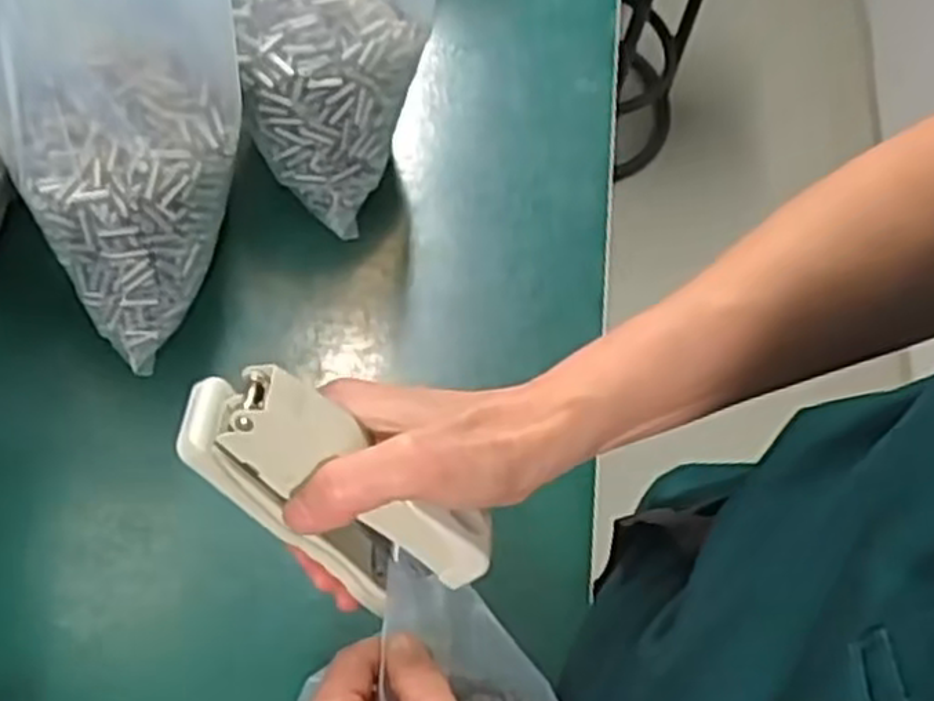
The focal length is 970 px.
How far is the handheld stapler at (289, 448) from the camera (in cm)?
34.4
